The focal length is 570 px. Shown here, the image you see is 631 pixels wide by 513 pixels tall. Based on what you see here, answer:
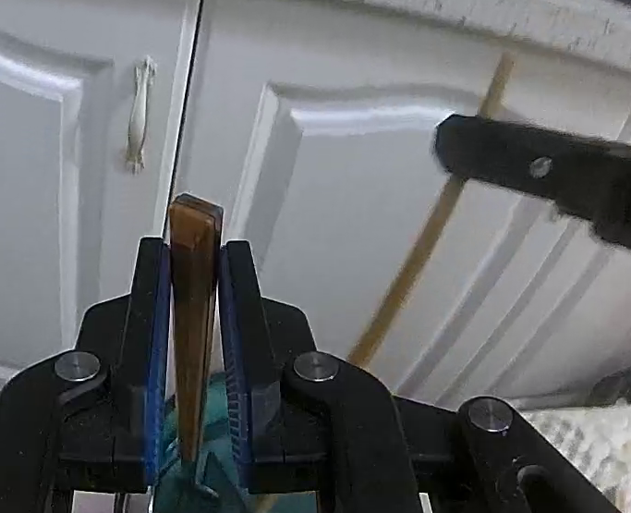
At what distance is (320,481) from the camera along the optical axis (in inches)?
3.05

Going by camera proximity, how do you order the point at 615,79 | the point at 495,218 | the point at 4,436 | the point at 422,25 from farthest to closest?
the point at 495,218, the point at 615,79, the point at 422,25, the point at 4,436

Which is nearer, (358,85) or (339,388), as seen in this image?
(339,388)

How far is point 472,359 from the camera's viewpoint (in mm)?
799

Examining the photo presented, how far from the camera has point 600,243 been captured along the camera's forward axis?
2.178 feet

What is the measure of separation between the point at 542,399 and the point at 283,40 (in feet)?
2.690

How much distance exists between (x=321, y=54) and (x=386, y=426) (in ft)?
1.296

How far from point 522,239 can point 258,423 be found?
0.600 metres

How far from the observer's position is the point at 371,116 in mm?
480

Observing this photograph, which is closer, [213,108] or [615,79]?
[213,108]

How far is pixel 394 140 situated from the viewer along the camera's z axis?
1.636ft

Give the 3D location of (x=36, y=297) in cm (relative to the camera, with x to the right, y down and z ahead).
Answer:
(-31.4, 5.8, 59.9)

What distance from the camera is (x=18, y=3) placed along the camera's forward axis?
354 mm

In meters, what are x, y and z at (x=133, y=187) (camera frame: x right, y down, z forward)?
(-0.166, -0.061, 0.498)

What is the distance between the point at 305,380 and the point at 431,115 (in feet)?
1.436

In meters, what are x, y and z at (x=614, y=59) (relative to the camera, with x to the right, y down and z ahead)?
(0.279, -0.155, 0.443)

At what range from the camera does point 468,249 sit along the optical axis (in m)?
0.622

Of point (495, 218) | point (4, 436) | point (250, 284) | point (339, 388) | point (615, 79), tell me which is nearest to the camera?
point (4, 436)

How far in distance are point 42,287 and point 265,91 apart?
34.6cm

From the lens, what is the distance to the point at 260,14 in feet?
1.305

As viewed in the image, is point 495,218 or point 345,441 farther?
point 495,218

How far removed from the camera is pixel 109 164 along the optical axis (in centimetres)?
47.5

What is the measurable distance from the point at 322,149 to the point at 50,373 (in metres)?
0.436
